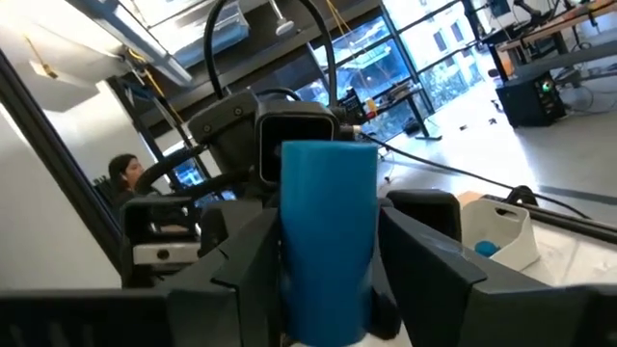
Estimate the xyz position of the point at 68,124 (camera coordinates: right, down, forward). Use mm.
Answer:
(-2761, -556, 3621)

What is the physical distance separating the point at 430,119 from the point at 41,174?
471.9cm

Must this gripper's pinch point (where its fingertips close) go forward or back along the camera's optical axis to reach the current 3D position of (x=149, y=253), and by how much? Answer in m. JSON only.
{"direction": "forward", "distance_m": 0.050}

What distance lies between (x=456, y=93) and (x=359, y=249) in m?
5.14

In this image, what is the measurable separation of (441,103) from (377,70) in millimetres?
1059

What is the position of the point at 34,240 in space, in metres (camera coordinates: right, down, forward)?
(-2.594, 0.649, 2.967)

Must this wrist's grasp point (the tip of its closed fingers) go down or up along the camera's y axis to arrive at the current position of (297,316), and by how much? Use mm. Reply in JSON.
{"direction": "down", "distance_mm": 24}

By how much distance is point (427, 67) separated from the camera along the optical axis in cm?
457.1

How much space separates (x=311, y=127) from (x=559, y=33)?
4.11m

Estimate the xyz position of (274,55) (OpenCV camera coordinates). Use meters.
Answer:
(-0.464, -1.706, 4.573)

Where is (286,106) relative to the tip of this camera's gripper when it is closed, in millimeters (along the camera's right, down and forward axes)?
(-22, -57, 75)

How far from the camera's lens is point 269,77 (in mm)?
4621

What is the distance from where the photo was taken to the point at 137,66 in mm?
4262

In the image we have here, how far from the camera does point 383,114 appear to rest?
4614mm

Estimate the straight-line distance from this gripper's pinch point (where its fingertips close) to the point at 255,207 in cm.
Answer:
5.4

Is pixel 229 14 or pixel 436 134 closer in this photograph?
pixel 229 14

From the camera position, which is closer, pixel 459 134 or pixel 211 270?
pixel 211 270

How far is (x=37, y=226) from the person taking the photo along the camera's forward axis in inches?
116.63

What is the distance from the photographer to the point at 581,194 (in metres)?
1.87

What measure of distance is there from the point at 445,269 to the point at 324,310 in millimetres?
39

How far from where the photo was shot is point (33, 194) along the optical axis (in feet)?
9.71

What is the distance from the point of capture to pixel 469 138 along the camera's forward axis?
12.307 ft

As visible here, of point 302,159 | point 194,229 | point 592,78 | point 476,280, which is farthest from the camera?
point 592,78

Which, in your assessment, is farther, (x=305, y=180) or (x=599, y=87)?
(x=599, y=87)

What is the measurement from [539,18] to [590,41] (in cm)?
51.3

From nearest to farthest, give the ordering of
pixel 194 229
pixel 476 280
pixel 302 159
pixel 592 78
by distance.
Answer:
pixel 476 280, pixel 302 159, pixel 194 229, pixel 592 78

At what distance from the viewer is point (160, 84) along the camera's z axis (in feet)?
14.74
